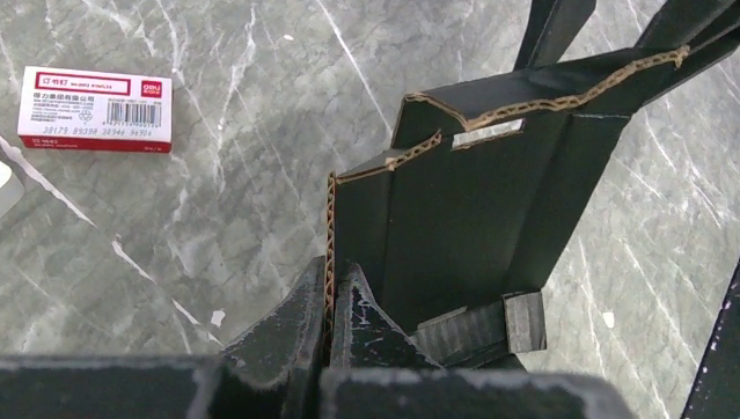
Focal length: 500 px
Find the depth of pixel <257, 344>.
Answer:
approx. 8.5 centimetres
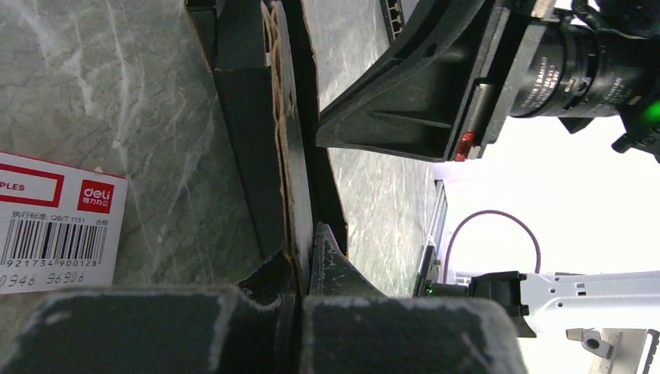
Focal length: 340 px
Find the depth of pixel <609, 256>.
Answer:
approx. 67.9 centimetres
